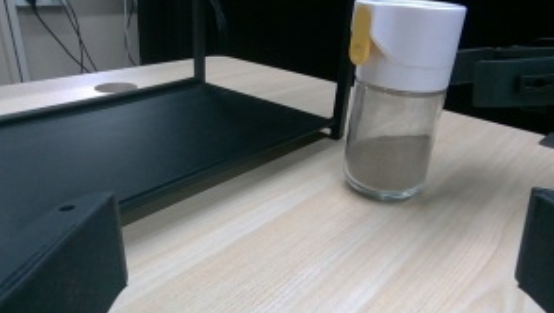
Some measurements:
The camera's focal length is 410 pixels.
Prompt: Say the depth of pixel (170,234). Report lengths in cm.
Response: 22.1 centimeters

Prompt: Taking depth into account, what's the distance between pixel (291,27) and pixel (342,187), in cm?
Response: 93.1 centimeters

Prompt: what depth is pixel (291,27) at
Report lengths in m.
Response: 1.138 meters

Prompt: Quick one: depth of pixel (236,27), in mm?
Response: 1344 millimeters

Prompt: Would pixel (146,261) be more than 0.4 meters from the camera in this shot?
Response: nope

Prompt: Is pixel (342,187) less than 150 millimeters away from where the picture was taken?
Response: nope

